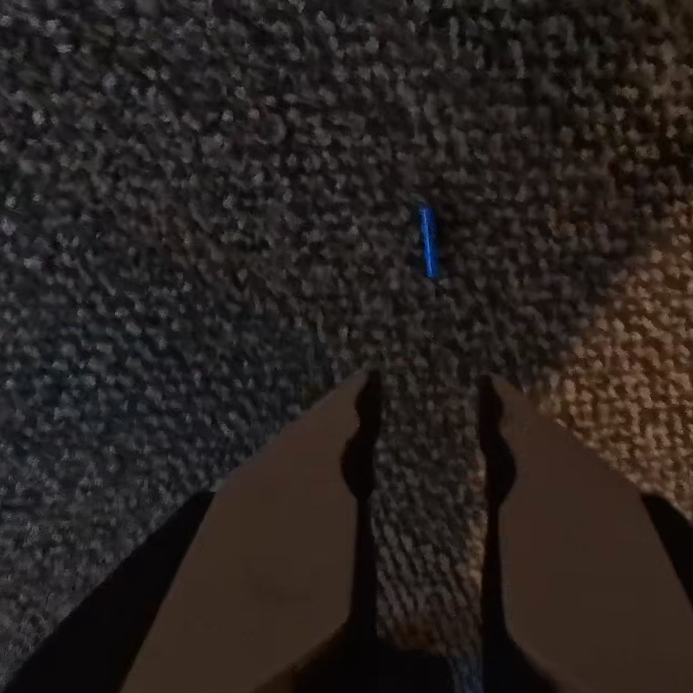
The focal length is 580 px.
- Give an estimate of the distance between the thin blue lego pin near column 428, row 241 and the surface at column 623, row 578. (Unit: millimetres) Roughly is fine. Just the number.
= 158
- Does the thin blue lego pin near column 428, row 241 lie beyond 90 mm of the camera?
= yes
- Please determine how far apart the surface at column 289, row 635 and the surface at column 183, row 11 are. (Unit: millimetres) Roughly is fine. Just the number.
= 191
- From where this photo was taken, how far away is the surface at column 289, row 635 in millimetres? Roughly is fine. Just the number.
= 69
- what depth is the surface at column 183, row 11 at
(Unit: millimetres) Roughly is fine. Just the number.
= 201
